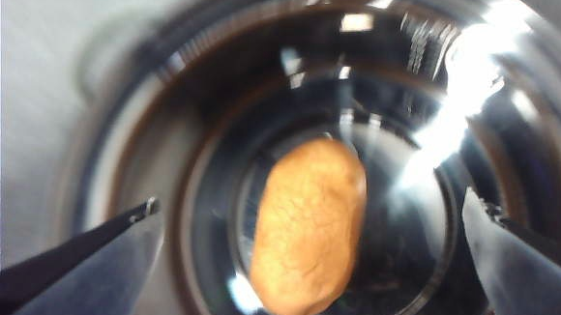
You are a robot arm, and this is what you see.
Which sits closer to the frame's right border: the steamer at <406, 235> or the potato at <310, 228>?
the steamer
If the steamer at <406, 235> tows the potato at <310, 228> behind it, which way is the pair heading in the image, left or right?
right
